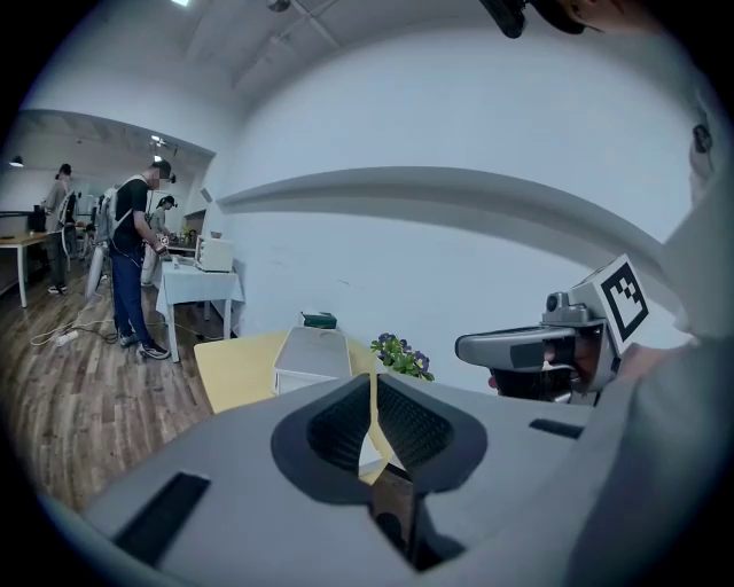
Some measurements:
Input: What's the distance from my viewpoint to the white box located at (313, 350) in cm? Format: JSON
Output: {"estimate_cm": 47.8}
Input: Say which is more distant from the camera: the spot at pixel (376, 317) or the spot at pixel (275, 267). Format: JSON
Output: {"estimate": "spot at pixel (275, 267)"}
Input: Judge whether the spot at pixel (470, 214) lies more than 100 centimetres away from the camera. Format: JSON
Output: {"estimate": false}
Input: Let me check the distance from the white box located at (313, 350) to the spot at pixel (492, 189). In cm, please. Format: JSON
Output: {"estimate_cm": 80.3}
Input: Would you say the spot at pixel (348, 187) sits under 30 centimetres away from the camera? Format: JSON
Output: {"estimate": false}
Input: How much further away from here is the spot at pixel (232, 153) than the spot at pixel (410, 330) in cm? Format: JSON
Output: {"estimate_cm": 77.6}
Input: At what distance from the camera does the spot at pixel (492, 189) appear in cm? Format: JSON
Output: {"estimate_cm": 48.4}
